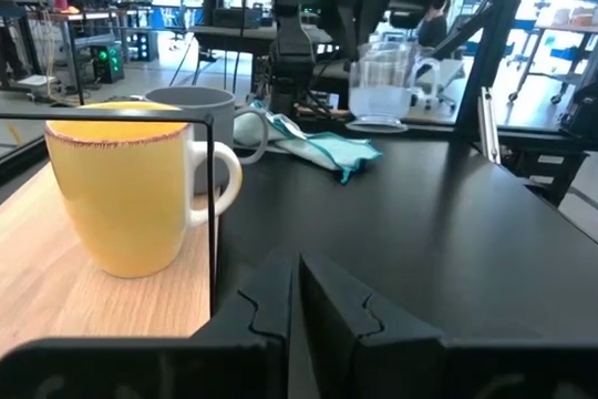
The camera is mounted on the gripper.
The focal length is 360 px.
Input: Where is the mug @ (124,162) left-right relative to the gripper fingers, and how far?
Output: 85 mm to the left to line up with the mug @ (124,162).
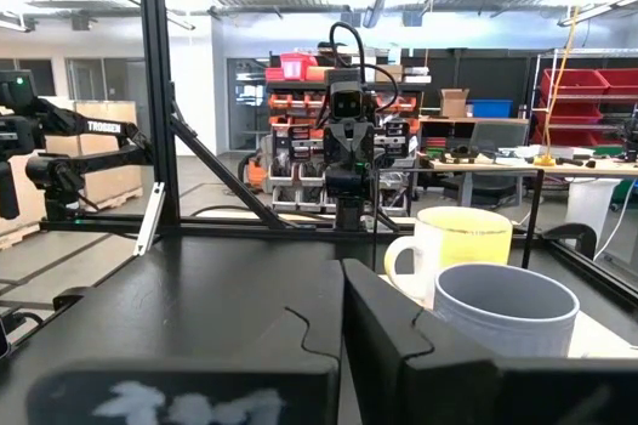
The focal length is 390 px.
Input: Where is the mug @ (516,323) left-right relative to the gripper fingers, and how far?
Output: 113 mm to the right to line up with the mug @ (516,323).
